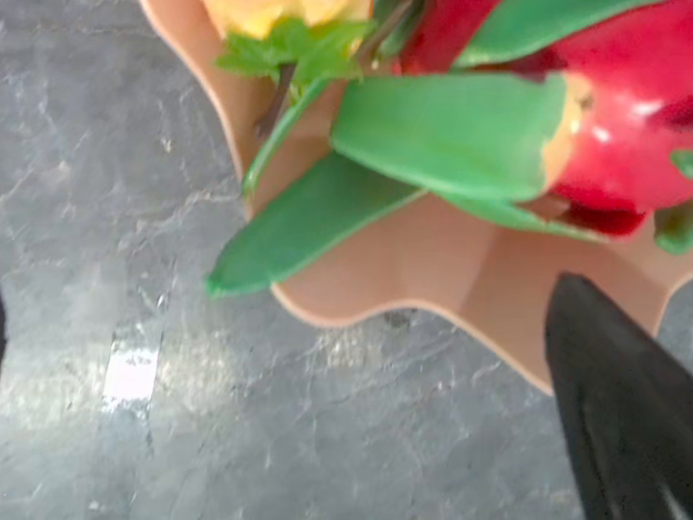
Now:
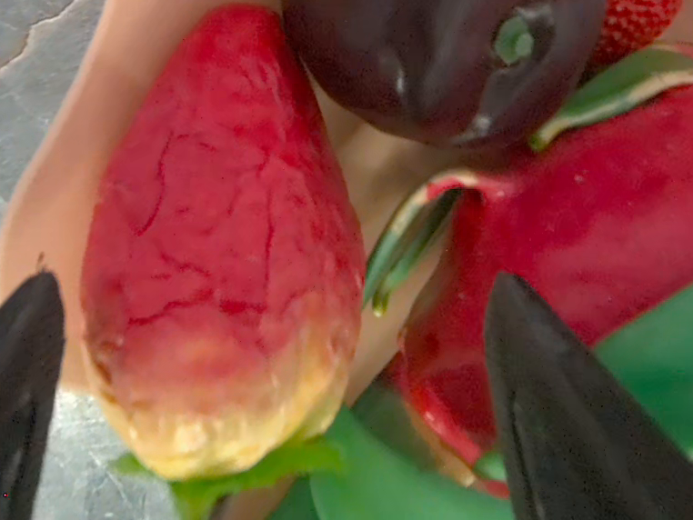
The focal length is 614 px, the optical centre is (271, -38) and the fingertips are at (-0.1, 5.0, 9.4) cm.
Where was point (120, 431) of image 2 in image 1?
[229, 12]
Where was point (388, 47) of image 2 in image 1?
out of view
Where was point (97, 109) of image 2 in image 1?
out of view
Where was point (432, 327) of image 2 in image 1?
[418, 29]
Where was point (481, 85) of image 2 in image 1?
out of view
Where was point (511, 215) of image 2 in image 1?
out of view
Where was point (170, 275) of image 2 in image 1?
out of view
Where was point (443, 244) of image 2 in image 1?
out of view
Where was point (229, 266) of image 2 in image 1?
out of view
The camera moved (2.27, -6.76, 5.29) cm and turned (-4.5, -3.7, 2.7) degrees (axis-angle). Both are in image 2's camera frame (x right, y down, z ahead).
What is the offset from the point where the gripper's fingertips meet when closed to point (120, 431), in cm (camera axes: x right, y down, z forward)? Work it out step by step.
Same point in image 1: (229, 12)
Lens distortion: small
Corrected for the turn = (229, 12) rotated by (4.5, 3.7, -2.7) degrees = (270, -35)
Shift in y = -35 - 431 = -466 px
Pixels from centre = -35 - (-38) = 3 px
Depth = (focal length · move down - pixels from centre · move ahead) / shift = (614 · (-6.76) - 3 · 5.29) / (-466) = (-4150.64 - 15.87) / (-466) = -4166.51 / (-466) = 8.9 cm
Right of the camera ≈ -2.2 cm
Down from the camera ≈ 6.4 cm
Offset = (right, down, depth) - fingertips = (-2.2, 6.4, 8.9) - (-0.1, 5.0, 9.4) = (-2.1, 1.4, -0.5) cm
Would closing now pinch that exact spot? maybe
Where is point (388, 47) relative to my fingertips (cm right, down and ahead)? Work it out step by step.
Same point in image 1: out of view, so can't triangulate
Depth by eye ≈ 10.6 cm
Right of the camera = (x - centre x) · depth / focal length = (388 - 271) · 10.6 / 614 = 2.0 cm
Down from the camera = (y - centre y) · depth / focal length = (47 - (-38)) · 10.6 / 614 = 1.5 cm
Offset = (right, down, depth) - fingertips = (2.0, 1.5, 10.6) - (-0.1, 5.0, 9.4) = (2.1, -3.5, 1.2) cm
Would closing now pinch that exact spot? no
